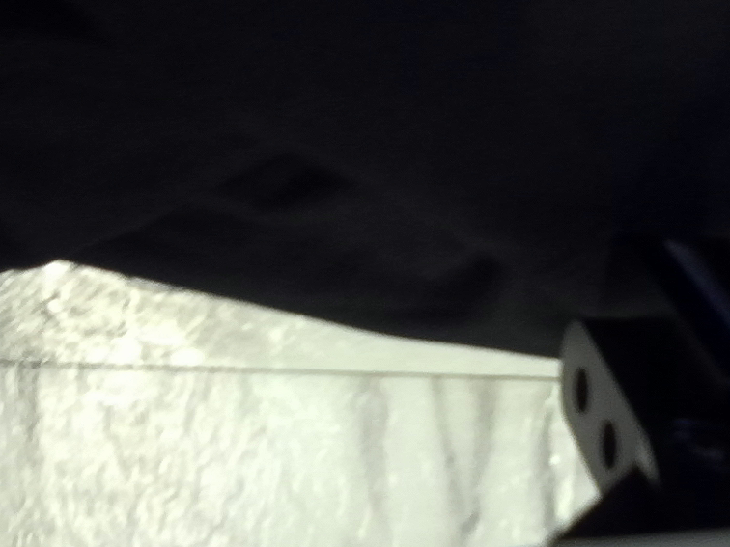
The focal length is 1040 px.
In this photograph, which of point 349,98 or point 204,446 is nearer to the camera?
point 349,98

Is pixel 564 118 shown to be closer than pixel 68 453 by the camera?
Yes

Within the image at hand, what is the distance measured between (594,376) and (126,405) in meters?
0.138

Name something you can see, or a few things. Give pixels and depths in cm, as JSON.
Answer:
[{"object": "shirt", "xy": [308, 23], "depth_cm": 14.3}]

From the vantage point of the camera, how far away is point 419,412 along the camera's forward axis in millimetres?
239

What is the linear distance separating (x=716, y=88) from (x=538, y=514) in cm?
12.4

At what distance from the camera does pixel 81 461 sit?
0.251m

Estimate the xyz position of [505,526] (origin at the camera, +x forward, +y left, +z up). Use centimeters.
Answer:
(24.6, -3.2, -5.9)

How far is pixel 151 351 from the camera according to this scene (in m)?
0.240

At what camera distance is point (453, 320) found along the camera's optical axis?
219 mm

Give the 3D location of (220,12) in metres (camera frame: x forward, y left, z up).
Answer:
(0.143, 0.020, 0.036)

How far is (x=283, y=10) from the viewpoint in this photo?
0.142 metres

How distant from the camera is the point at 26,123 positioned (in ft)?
0.581

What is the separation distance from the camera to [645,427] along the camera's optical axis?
0.119 metres

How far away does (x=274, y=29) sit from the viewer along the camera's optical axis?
0.143m

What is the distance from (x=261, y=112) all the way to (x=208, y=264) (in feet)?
0.250

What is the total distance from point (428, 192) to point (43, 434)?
13.7cm
